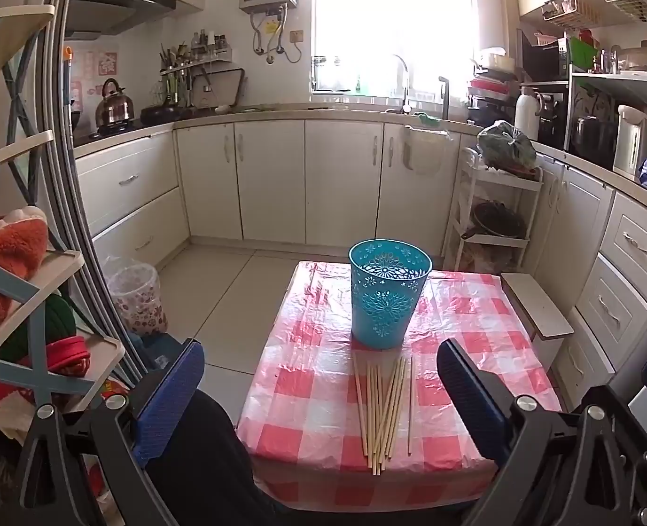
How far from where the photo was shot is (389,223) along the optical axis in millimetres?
1447

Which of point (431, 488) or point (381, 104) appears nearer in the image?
point (431, 488)

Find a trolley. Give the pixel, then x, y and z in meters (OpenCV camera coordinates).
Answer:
(494, 240), at (0.763, -0.096, 1.124)

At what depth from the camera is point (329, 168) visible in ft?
4.44

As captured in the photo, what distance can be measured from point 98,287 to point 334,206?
45.45 inches

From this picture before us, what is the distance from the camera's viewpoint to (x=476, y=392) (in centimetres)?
7.8

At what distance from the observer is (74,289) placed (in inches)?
16.28

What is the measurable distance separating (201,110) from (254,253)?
1.05 metres

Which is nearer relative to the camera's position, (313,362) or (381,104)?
(313,362)

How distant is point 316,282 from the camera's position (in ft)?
2.16

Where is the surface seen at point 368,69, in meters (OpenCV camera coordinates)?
(0.298, -1.250, 1.555)

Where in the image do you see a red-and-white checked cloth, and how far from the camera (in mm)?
(316, 387), 418 mm

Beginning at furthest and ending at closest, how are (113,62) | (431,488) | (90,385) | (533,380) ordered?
(113,62) > (533,380) > (431,488) > (90,385)

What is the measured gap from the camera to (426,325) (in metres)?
0.55

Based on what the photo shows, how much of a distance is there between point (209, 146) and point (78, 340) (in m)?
1.33

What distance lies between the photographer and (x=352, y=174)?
1349 millimetres

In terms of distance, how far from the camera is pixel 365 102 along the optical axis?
5.403 ft

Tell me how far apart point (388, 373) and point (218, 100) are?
1.87 m

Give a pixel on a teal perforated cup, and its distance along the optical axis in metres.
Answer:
(387,300), 0.426 metres

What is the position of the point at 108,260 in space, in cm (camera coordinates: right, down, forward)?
(-83.7, -0.9, 90.1)

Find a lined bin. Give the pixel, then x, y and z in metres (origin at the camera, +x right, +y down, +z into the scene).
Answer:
[138,297], at (-0.677, 0.129, 0.899)
